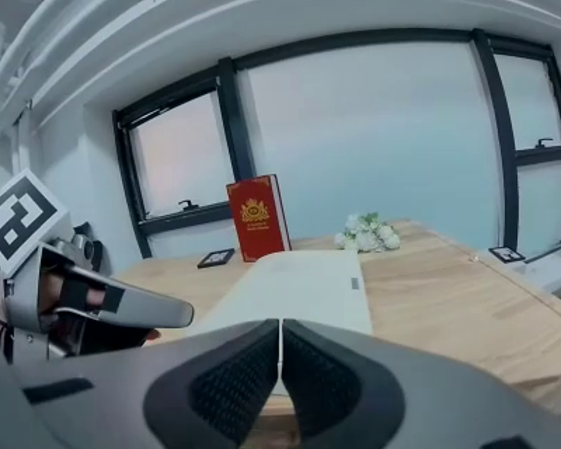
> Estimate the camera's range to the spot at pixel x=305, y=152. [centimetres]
117 centimetres
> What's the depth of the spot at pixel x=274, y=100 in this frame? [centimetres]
113 centimetres
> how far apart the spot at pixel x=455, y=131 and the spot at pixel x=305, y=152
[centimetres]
95 centimetres
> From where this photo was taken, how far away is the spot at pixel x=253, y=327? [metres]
0.10 metres
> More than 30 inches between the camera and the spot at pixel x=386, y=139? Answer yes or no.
yes
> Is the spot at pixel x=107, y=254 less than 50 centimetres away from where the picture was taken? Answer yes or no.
no
